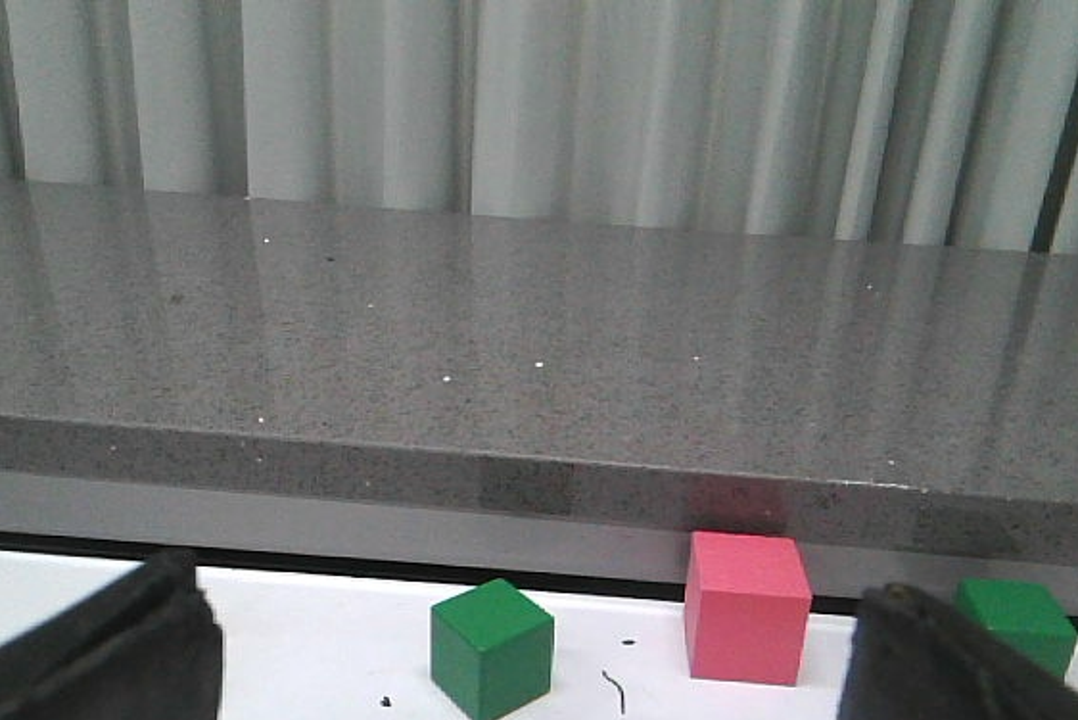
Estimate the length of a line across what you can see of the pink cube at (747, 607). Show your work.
Physical size ≈ 8.2 cm
Endpoints: (741, 681), (753, 535)
Size in pixels = √((753 - 741)² + (681 - 535)²) = 146 px
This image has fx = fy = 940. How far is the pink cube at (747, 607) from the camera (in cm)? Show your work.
Depth = focal length × physical size / size in pixels = 940 × 8.2 / 146 = 52.8 cm
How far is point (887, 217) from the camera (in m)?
1.15
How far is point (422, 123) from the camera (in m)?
1.12
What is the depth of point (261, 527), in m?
0.60
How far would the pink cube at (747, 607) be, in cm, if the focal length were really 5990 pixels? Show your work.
Depth = focal length × physical size / size in pixels = 5990 × 8.2 / 146 = 336.4 cm
